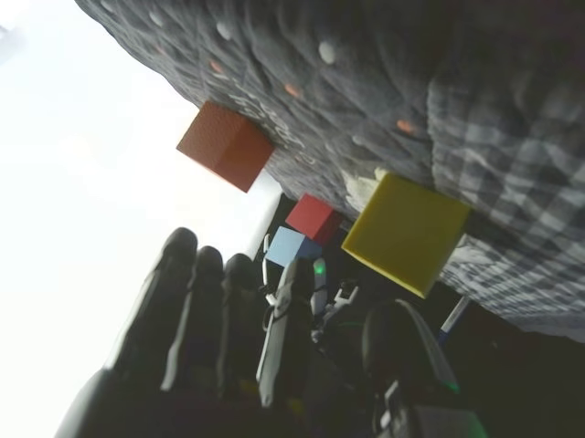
Who's closer to the camera, the spot at column 502, row 146 or the spot at column 204, row 136?

The spot at column 502, row 146.

Which one's nearer, the spot at column 463, row 69 or the spot at column 302, row 77?

The spot at column 463, row 69.

Compute the depth of the spot at column 261, row 13 in camera coordinates. Write numbers in words.

Twelve centimetres.

